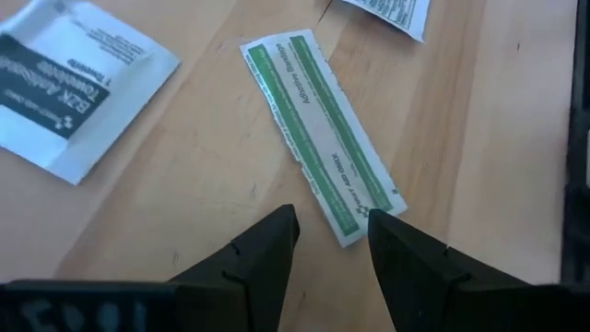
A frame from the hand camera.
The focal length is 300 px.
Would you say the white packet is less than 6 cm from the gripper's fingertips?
no
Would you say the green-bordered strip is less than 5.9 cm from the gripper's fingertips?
yes
